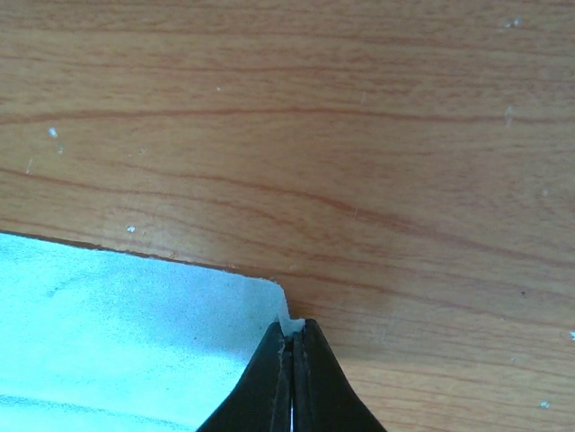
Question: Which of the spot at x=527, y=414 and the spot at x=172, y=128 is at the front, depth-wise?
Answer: The spot at x=172, y=128, I think.

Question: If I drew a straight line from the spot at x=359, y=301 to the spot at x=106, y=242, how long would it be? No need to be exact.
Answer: Around 7 cm.

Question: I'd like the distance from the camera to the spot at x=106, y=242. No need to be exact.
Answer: The spot at x=106, y=242 sits about 9 cm away.

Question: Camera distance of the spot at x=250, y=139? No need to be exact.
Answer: Approximately 8 cm.

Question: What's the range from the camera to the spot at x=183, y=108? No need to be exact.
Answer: The spot at x=183, y=108 sits about 8 cm away.

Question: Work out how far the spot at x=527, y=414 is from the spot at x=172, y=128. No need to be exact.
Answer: 13 cm or so.

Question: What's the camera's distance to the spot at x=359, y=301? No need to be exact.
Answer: That's 9 cm.

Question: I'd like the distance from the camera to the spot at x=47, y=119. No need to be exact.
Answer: The camera is 8 cm from the spot at x=47, y=119.

